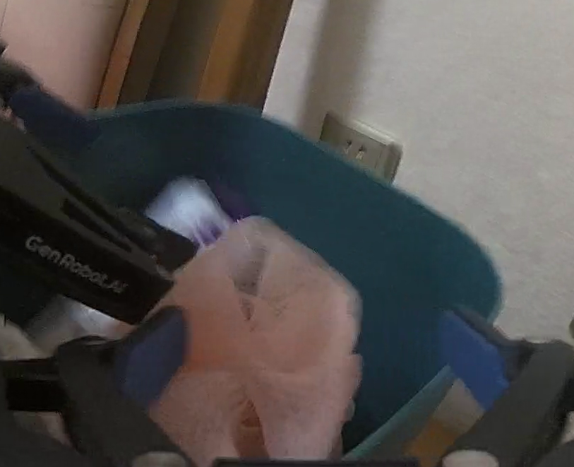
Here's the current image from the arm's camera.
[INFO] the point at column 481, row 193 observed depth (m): 0.42
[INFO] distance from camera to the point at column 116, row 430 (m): 0.07
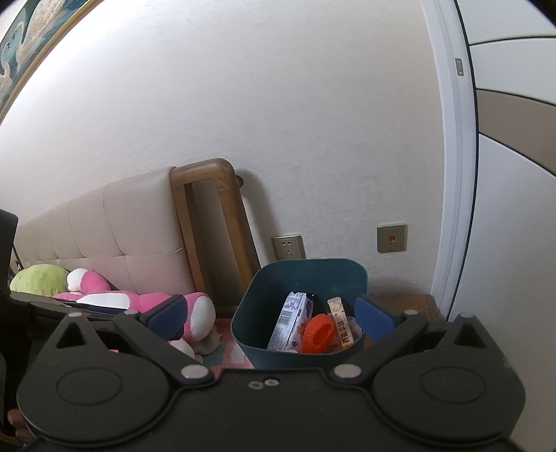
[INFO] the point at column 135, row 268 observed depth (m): 0.69
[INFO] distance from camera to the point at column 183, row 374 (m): 0.05
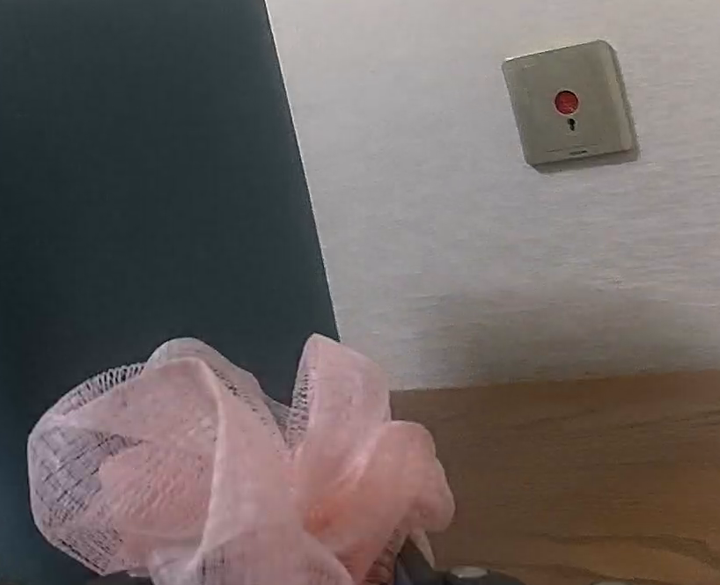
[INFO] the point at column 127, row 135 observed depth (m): 0.23
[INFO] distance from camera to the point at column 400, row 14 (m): 0.51
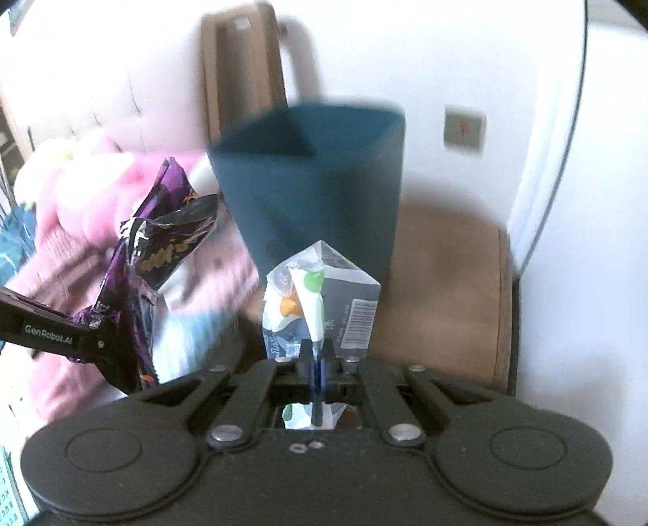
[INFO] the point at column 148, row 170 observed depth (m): 0.56
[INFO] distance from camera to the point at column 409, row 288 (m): 0.52
